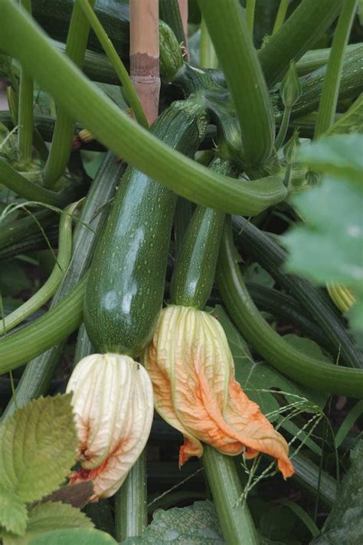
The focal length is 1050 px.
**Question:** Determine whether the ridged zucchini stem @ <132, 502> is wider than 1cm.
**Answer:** Yes.

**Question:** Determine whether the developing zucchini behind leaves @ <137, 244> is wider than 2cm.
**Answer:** Yes.

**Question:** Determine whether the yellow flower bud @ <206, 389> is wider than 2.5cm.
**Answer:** Yes.

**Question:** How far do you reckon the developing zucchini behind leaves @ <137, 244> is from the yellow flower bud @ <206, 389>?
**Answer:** ~11.4cm.

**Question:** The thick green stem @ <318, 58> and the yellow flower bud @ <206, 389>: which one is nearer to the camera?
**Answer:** The yellow flower bud.

